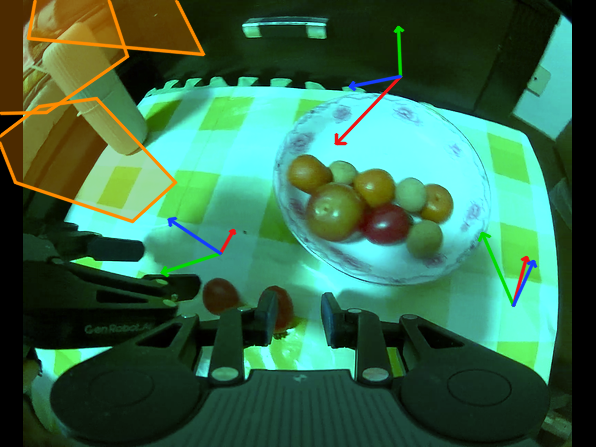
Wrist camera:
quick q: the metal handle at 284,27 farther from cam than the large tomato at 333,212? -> yes
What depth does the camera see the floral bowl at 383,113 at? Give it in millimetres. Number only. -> 219
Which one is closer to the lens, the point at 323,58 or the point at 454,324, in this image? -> point at 454,324
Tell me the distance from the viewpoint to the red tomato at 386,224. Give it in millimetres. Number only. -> 173
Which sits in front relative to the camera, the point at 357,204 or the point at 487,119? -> point at 357,204
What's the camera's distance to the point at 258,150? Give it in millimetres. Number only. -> 244
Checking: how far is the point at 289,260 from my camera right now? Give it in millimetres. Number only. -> 205
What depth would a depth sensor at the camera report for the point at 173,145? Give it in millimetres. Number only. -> 260
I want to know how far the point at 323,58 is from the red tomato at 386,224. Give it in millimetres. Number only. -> 206
